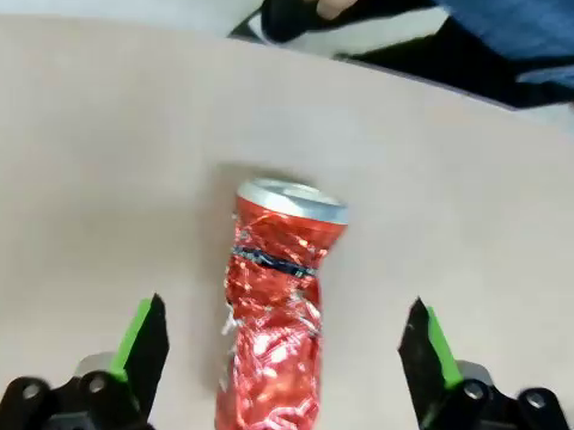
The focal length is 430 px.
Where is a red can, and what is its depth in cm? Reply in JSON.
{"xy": [291, 222], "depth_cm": 16.3}
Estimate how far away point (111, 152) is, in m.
0.186
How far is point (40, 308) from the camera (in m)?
0.193
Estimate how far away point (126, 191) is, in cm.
19.2
